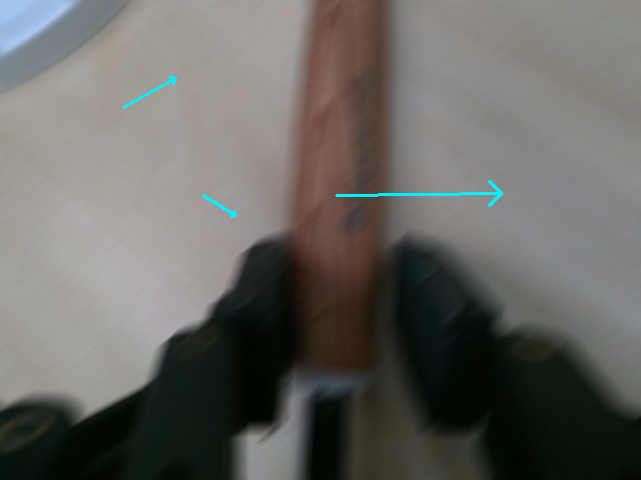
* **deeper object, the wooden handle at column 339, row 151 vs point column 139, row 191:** Point column 139, row 191.
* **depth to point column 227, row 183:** 126 millimeters.
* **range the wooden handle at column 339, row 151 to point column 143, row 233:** 70 millimeters.
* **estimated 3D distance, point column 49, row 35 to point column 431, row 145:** 120 millimeters.
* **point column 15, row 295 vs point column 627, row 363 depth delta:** 25 millimeters.
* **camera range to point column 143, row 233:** 127 millimeters.
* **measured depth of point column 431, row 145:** 119 millimeters.
